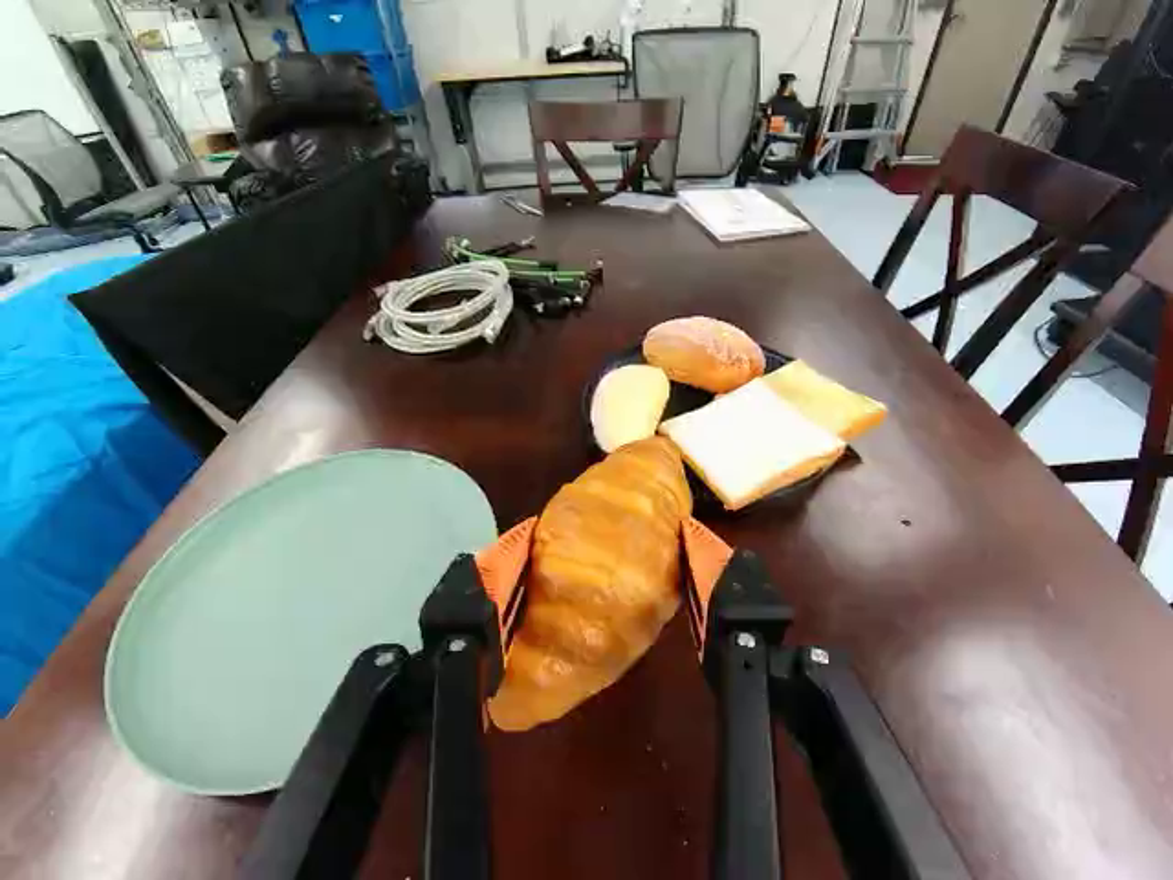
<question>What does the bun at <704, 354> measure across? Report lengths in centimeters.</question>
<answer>roughly 7.1 cm</answer>
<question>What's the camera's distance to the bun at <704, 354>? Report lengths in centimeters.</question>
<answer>Looks like 42.4 cm.</answer>
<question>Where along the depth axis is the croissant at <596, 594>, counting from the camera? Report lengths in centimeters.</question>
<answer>Around 15.1 cm.</answer>
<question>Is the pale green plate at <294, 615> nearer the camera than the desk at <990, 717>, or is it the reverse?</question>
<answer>The desk sits closer.</answer>
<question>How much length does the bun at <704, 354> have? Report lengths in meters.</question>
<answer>It measures roughly 0.127 m.</answer>
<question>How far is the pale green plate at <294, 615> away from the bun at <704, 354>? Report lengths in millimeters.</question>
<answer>About 396 mm.</answer>
